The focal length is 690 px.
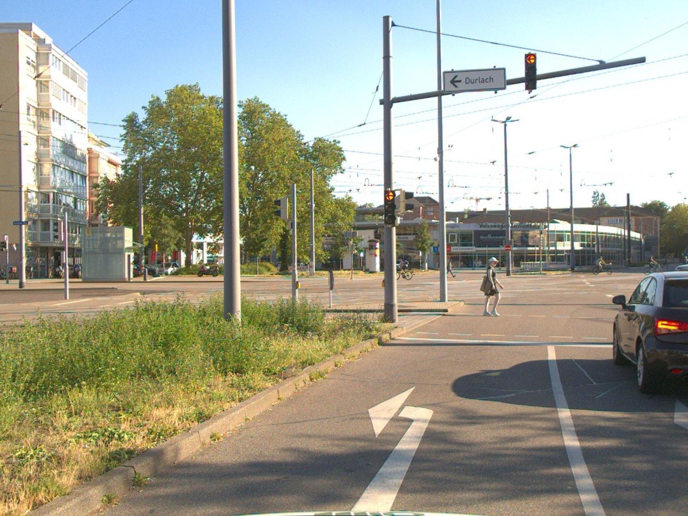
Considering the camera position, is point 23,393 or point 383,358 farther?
point 383,358

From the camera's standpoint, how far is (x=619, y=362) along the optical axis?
427 inches

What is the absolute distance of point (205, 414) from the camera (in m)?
6.32

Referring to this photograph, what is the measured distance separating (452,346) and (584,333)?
167 inches

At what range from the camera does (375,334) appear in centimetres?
1295

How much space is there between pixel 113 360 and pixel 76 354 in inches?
18.1

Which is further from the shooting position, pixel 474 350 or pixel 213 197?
pixel 213 197

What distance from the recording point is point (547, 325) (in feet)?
55.4

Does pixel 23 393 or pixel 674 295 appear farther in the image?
pixel 674 295

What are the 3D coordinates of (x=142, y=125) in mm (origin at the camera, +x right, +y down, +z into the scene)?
(-22305, -13942, 76373)

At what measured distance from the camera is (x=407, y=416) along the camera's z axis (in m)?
6.78

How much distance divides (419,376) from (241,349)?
2.35m

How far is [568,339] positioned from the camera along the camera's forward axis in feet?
45.9

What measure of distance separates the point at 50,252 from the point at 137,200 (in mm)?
10916

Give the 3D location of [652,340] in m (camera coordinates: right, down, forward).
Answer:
(3.59, 0.92, 8.14)

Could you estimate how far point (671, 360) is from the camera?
7.91m

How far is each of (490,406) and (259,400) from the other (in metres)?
2.43

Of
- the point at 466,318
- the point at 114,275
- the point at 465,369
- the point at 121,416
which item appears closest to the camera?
the point at 121,416

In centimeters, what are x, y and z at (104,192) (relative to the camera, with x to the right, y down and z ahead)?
(-2483, -646, 7161)

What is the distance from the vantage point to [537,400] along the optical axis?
7.78m

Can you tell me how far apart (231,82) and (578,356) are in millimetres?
7206

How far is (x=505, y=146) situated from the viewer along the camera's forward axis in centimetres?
6422

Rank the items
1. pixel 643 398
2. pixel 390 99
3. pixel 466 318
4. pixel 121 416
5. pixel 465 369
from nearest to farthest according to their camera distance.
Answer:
pixel 121 416 < pixel 643 398 < pixel 465 369 < pixel 390 99 < pixel 466 318
